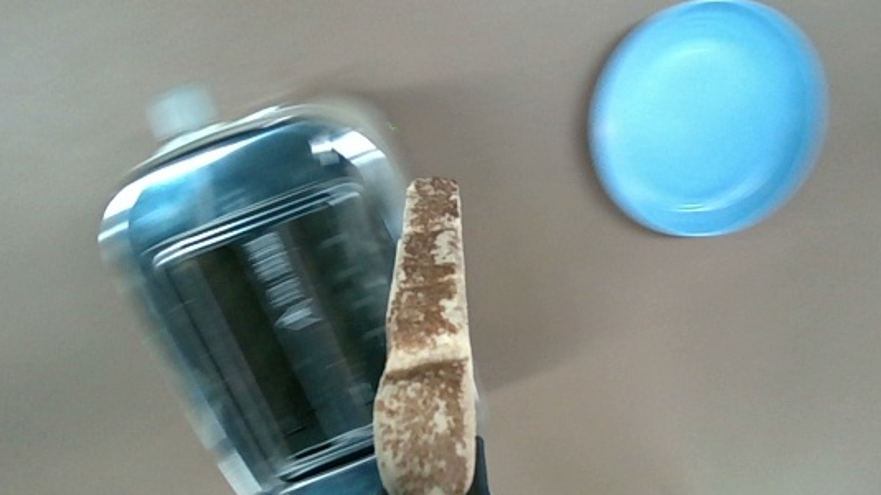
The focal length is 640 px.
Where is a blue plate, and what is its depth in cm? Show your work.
Location: (710, 108)
Endpoints: (707, 0), (707, 235)
Size in pixels = 235 - 0 = 235 px
Actual size ≈ 19.7 cm
Depth = focal length · actual size / size in pixels = 640 · 19.7 / 235 = 53.7 cm
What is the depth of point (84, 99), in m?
0.475
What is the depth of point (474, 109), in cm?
52.4
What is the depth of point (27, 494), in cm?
54.7
